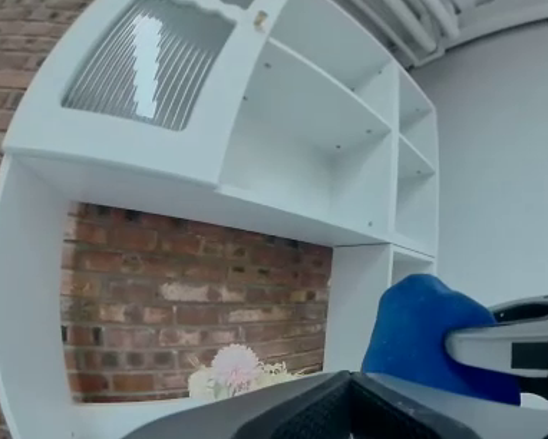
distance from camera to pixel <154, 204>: 0.414 m.
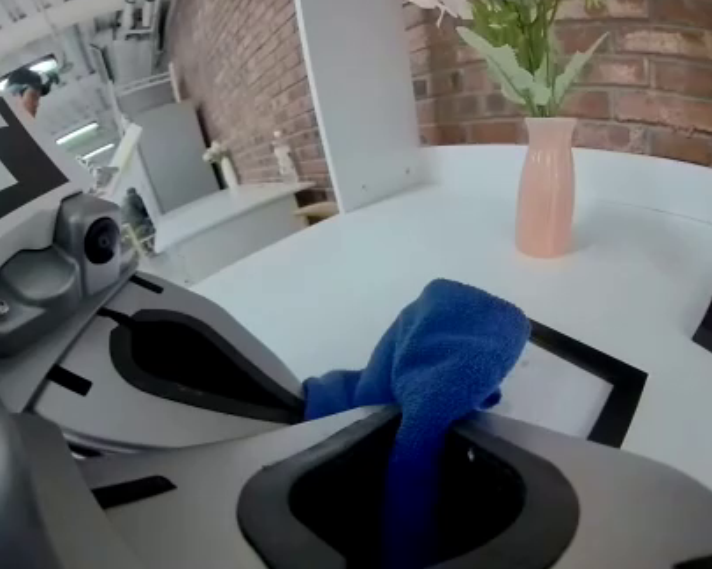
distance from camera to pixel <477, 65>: 0.395 m.
